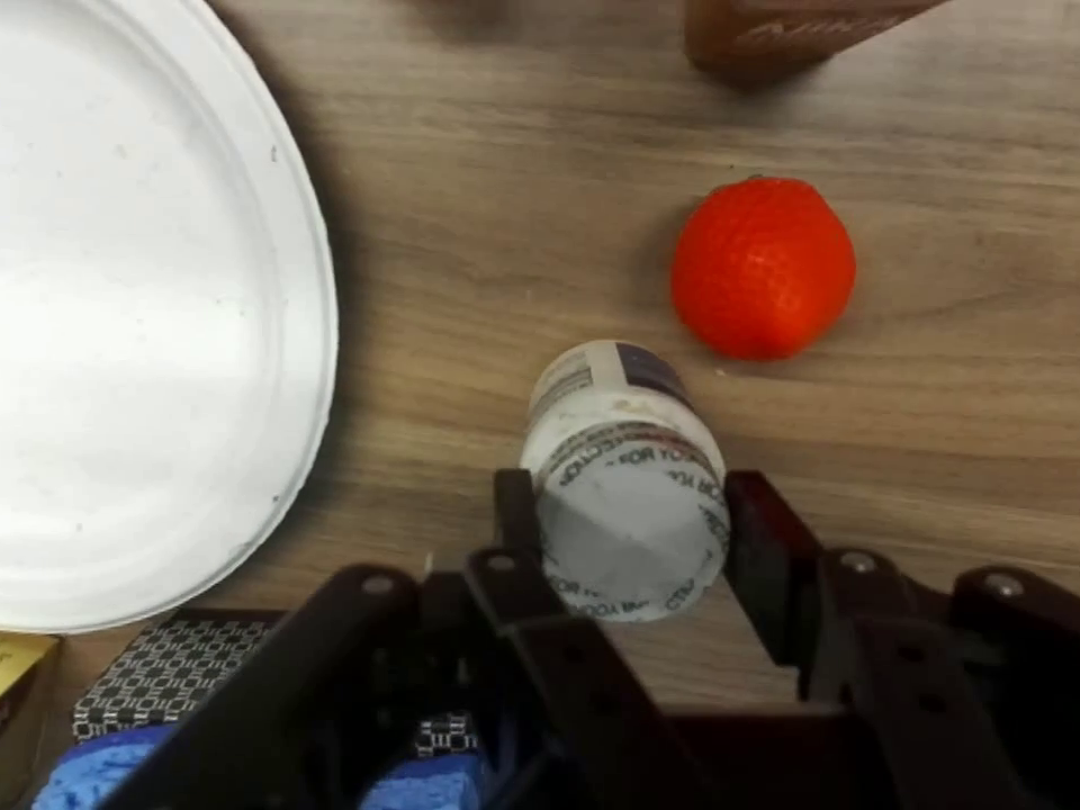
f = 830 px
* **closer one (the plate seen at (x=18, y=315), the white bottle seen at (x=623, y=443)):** the white bottle
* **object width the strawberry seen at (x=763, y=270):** 4 centimetres
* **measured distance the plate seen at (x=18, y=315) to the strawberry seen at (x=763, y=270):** 22 centimetres
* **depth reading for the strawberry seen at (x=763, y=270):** 19 centimetres
